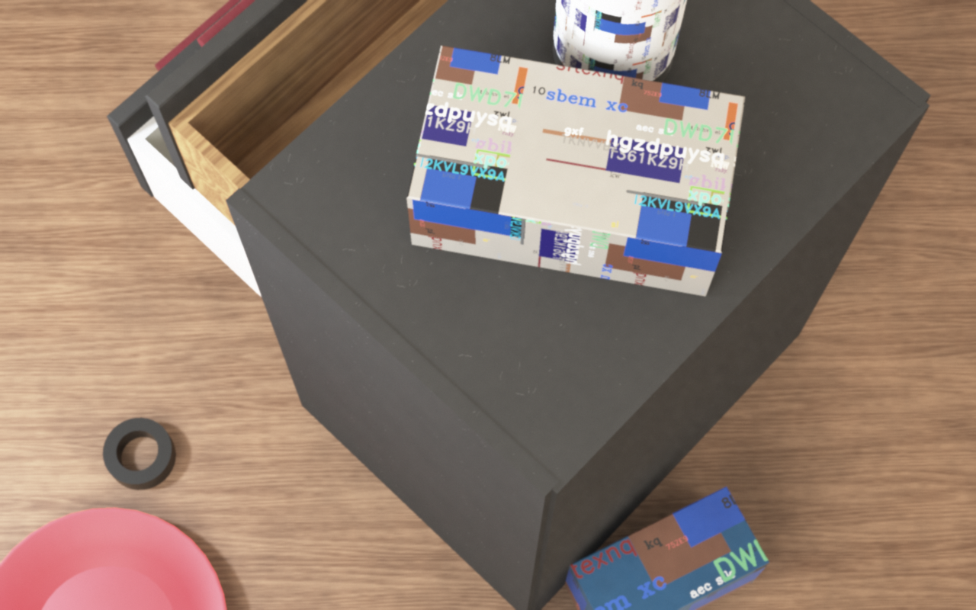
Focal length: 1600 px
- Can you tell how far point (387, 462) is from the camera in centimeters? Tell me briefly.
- About 114.5cm.
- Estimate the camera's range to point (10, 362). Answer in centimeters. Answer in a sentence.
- Point (10, 362) sits about 127.3cm away.
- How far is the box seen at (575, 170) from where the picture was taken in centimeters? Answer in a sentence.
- It's about 82.3cm away.
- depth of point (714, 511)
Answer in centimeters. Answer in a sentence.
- I'd estimate 114.9cm.
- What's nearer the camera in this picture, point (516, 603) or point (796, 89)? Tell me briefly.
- Point (796, 89), it seems.
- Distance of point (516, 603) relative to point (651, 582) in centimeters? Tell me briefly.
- Close to 10.9cm.
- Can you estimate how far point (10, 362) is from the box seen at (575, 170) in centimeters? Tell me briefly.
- Estimated: 62.9cm.
